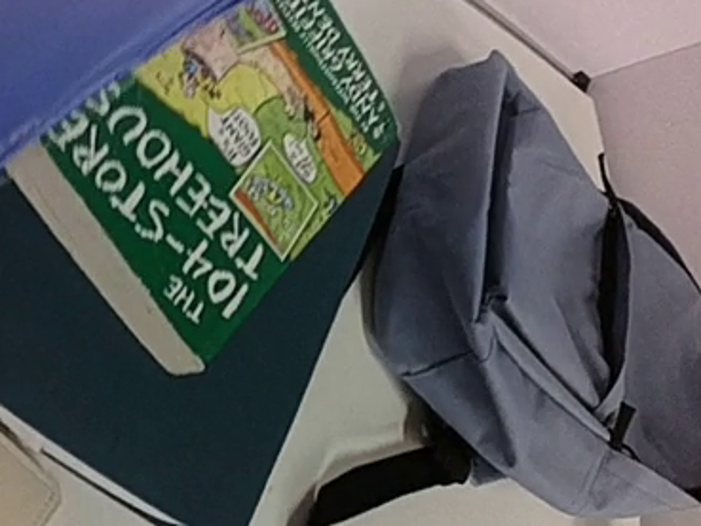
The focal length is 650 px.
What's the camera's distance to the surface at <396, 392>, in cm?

40.7 centimeters

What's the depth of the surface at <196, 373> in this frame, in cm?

25.7 centimeters

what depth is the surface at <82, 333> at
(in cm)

22.3 centimeters

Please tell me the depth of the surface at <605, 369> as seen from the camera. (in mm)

474 millimeters

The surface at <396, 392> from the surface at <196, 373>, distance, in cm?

18.0 centimeters

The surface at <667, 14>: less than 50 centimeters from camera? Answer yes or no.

no

